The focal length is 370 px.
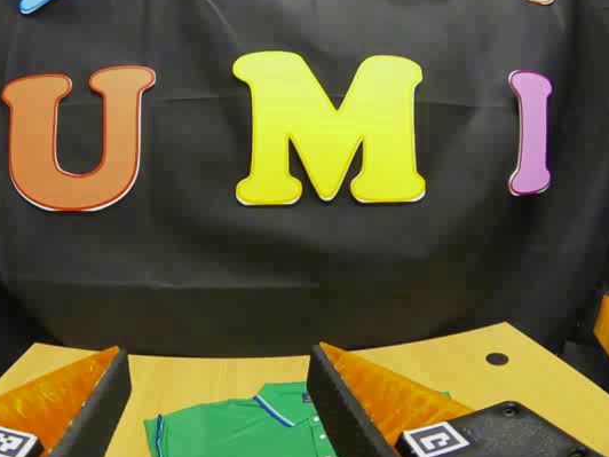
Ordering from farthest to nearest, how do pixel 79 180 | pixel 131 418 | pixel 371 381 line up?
pixel 79 180 > pixel 131 418 > pixel 371 381

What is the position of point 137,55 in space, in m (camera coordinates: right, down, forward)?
(-0.288, -0.358, 0.543)

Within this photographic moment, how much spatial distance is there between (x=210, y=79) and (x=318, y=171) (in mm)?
266

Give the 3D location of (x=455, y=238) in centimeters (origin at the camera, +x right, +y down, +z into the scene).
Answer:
(30.8, 2.7, 70.0)

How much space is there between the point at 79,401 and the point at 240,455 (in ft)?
1.40

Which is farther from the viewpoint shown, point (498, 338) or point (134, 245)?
point (498, 338)

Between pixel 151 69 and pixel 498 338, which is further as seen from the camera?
pixel 498 338

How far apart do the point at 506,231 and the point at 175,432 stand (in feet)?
2.50

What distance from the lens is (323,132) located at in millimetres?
624

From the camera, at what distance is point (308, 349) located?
0.70 m

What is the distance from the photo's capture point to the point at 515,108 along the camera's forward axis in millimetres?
672

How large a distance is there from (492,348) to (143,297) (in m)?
0.72

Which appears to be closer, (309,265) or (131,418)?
(131,418)

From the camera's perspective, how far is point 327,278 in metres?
0.67

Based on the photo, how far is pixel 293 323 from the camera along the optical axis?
67.7 centimetres

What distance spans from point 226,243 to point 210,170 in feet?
0.48

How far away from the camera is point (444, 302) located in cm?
72.6

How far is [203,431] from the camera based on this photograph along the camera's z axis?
447mm

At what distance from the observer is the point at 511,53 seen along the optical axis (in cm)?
64.3

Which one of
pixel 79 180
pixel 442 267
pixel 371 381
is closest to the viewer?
pixel 371 381

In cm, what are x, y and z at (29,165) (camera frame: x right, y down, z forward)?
(-49.7, -12.7, 52.1)

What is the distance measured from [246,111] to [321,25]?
0.813 feet

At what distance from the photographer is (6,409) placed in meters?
0.07
